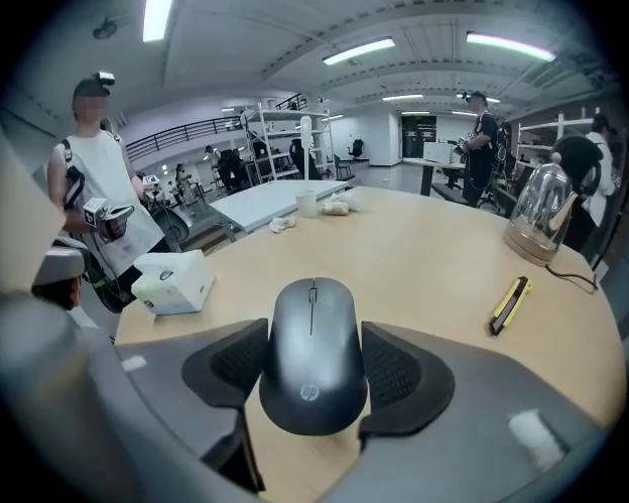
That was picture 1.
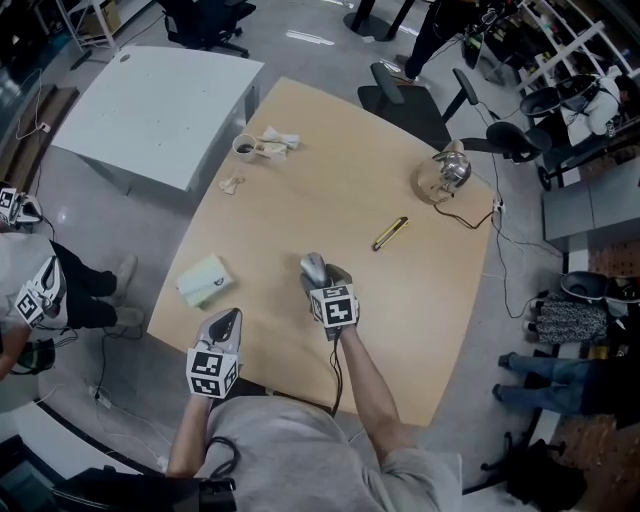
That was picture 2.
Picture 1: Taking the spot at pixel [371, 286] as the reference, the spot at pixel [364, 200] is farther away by thirty centimetres.
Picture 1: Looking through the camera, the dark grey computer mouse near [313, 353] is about eight centimetres away.
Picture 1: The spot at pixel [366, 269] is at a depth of twenty-five centimetres.
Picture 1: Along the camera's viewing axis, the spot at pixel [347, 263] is twenty-seven centimetres out.
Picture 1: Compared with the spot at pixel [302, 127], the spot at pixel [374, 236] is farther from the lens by ten centimetres.
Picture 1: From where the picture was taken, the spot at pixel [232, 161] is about three hundred twenty-seven centimetres away.
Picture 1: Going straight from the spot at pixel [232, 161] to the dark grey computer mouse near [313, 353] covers four hundred forty-eight centimetres.
